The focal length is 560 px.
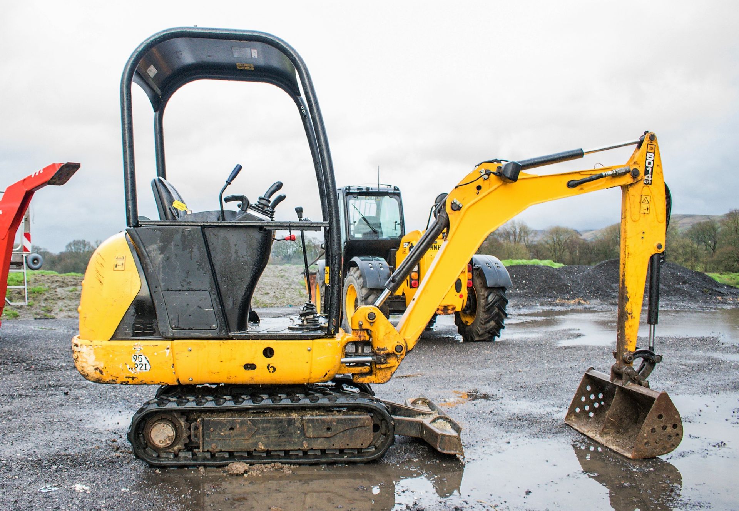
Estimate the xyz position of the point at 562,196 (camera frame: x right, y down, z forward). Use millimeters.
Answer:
(1559, -476, 4492)

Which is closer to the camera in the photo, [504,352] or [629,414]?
[629,414]

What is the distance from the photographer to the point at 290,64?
4121mm

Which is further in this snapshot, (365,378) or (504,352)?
(504,352)

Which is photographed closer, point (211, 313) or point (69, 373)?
point (211, 313)

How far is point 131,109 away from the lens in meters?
3.81

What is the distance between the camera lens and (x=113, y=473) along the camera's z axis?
3.72 meters

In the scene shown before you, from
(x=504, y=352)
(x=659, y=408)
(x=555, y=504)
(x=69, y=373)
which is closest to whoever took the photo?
(x=555, y=504)

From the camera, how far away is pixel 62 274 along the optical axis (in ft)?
55.7

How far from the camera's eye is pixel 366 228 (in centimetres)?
1031

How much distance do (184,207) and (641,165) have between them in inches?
140

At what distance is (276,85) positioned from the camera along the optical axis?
4.38m

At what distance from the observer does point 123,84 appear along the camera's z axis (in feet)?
12.4

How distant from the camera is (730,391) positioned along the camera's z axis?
586 cm

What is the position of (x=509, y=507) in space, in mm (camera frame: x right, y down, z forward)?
(814, 1471, 3246)

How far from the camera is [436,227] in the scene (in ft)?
14.7

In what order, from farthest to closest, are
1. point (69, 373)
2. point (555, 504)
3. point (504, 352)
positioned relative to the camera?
point (504, 352), point (69, 373), point (555, 504)

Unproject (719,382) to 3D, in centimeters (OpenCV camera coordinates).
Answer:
(395, 143, 628)

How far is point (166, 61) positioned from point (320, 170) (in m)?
1.43

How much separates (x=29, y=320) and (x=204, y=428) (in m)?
11.1

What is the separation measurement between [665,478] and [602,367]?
3.81 meters

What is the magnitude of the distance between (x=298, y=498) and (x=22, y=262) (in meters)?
8.28

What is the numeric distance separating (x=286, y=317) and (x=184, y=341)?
1538 mm
